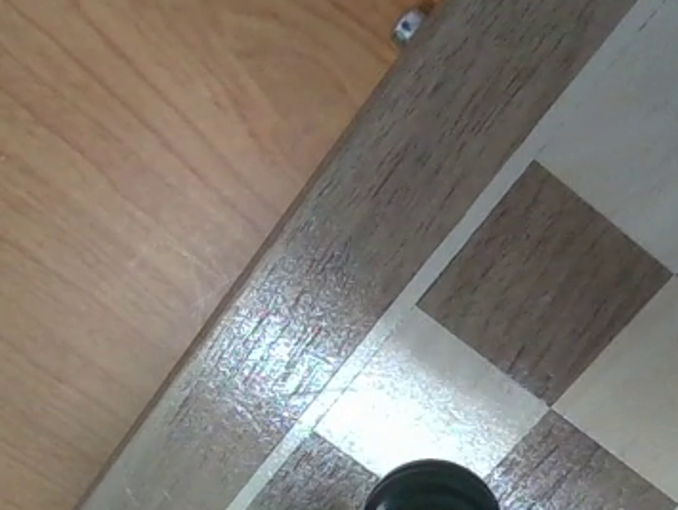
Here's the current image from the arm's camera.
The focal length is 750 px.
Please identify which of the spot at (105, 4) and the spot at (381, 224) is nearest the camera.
the spot at (381, 224)

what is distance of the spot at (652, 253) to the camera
115 millimeters

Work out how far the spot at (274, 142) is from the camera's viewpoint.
148 millimeters

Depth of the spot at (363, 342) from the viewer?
129 millimeters

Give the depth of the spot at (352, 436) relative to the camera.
133 millimeters

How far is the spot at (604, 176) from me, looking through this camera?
114 millimeters

